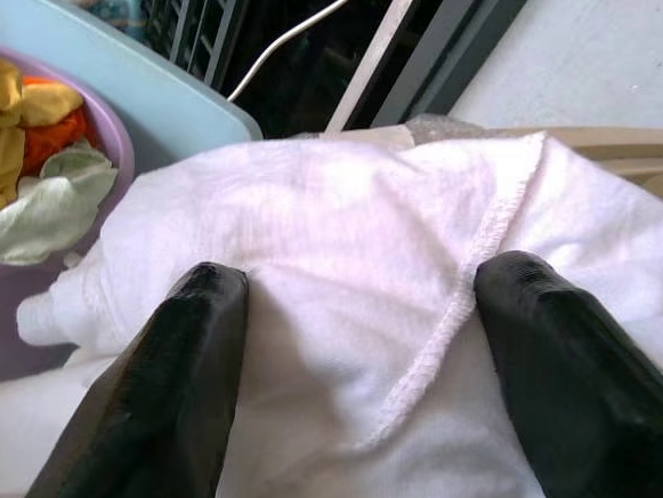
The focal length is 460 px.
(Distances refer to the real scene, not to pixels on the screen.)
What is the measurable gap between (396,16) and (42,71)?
597mm

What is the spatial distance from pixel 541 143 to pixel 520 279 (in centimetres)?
4.6

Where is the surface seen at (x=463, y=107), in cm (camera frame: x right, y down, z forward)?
(19.3, -20.5, 67.3)

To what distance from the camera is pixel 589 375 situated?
65 millimetres

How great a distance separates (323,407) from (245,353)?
19 mm

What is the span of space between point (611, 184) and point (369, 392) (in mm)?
79

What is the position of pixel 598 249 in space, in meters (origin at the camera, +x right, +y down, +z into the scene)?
(0.063, 0.000, 0.108)

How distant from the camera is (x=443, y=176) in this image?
0.11 metres

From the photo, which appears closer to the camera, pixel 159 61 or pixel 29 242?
pixel 29 242

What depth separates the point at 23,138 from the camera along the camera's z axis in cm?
35.7

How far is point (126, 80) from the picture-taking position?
19.17 inches

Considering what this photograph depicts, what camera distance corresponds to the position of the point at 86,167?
0.39m

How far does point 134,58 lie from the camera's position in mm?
477

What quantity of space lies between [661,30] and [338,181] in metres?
0.53

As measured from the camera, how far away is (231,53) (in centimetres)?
117.6

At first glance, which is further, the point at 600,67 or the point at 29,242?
the point at 600,67

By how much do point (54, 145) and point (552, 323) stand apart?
0.43 meters

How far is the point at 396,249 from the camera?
0.10 meters

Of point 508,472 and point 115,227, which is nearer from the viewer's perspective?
point 508,472

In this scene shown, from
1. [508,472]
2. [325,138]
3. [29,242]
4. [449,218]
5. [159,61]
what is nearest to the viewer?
[508,472]

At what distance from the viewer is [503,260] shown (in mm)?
96

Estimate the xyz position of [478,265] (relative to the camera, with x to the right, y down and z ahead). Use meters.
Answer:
(0.032, 0.004, 0.102)

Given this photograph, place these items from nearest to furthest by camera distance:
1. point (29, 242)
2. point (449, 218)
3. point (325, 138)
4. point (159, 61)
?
point (449, 218)
point (325, 138)
point (29, 242)
point (159, 61)
